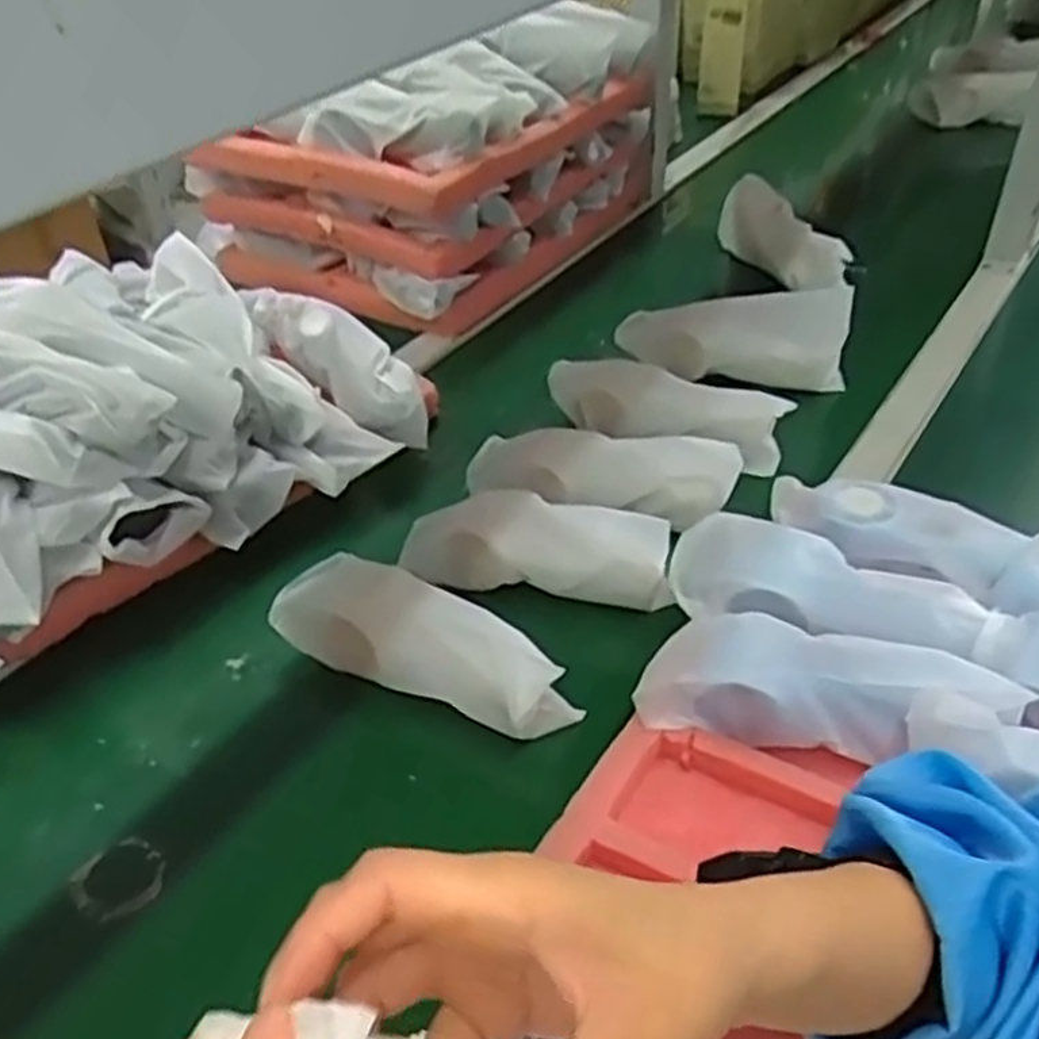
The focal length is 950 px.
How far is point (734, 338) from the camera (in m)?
0.849
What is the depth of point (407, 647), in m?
0.574
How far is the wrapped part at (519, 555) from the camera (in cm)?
66.5
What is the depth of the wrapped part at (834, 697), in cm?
53.1
